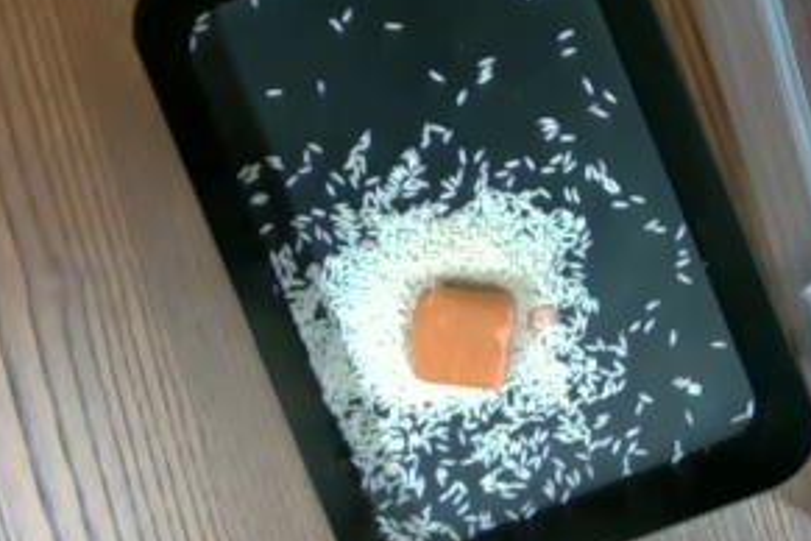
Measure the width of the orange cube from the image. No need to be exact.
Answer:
4cm
